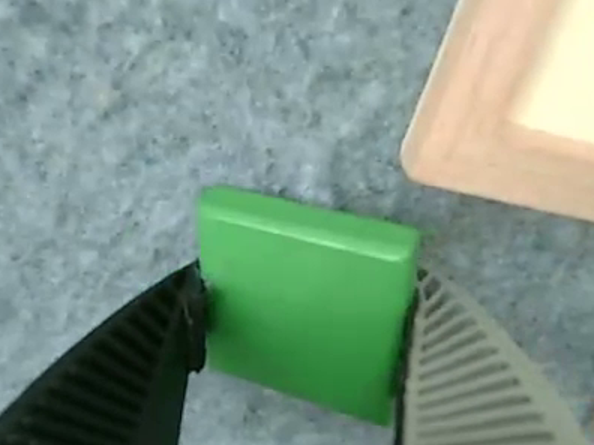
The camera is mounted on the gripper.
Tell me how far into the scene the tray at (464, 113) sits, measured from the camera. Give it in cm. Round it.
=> 10 centimeters
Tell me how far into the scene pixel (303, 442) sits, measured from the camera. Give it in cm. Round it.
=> 14 centimeters
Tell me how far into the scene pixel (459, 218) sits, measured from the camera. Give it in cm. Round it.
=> 12 centimeters
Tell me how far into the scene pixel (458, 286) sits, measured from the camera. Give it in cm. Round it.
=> 11 centimeters
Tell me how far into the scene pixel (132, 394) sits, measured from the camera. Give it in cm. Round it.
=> 10 centimeters
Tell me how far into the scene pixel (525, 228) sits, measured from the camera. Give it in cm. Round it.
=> 12 centimeters
